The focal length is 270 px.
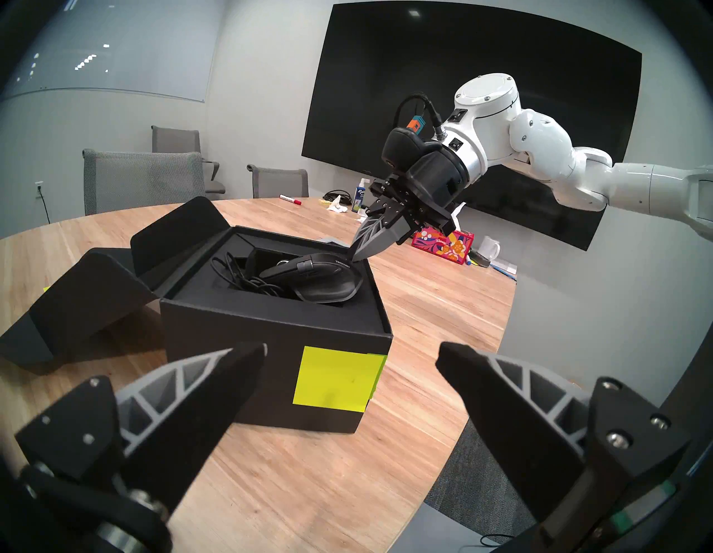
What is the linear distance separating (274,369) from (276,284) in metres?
0.09

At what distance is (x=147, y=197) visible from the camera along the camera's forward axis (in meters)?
0.88

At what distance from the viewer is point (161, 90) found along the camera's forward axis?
1893 millimetres

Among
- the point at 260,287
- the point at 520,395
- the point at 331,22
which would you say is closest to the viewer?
the point at 520,395

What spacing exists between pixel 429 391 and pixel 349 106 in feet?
5.10

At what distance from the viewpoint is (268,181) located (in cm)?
134.9

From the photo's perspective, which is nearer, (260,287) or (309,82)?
(260,287)

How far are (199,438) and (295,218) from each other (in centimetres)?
108.1

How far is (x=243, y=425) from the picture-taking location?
28.9 centimetres

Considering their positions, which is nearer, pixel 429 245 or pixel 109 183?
pixel 109 183

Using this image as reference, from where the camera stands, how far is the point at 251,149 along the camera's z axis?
212.6cm

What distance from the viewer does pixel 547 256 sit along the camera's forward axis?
1.25 metres

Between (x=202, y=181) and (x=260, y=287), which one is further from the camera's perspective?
(x=202, y=181)

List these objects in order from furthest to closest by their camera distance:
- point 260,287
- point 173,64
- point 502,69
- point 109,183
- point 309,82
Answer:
point 173,64 > point 309,82 > point 502,69 > point 109,183 > point 260,287

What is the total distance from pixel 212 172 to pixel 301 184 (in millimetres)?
1308

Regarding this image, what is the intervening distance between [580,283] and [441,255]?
0.77 m

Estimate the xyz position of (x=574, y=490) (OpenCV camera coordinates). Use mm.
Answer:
(46, 45, 42)

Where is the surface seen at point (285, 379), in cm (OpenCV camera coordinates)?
(-6.7, 10.2, 25.8)

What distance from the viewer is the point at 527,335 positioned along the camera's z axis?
54.67 inches

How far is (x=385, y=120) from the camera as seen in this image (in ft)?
4.54

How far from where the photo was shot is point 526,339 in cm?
139.7

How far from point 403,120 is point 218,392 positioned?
5.053ft

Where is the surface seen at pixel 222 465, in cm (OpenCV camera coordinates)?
(-13.3, 19.1, 24.2)
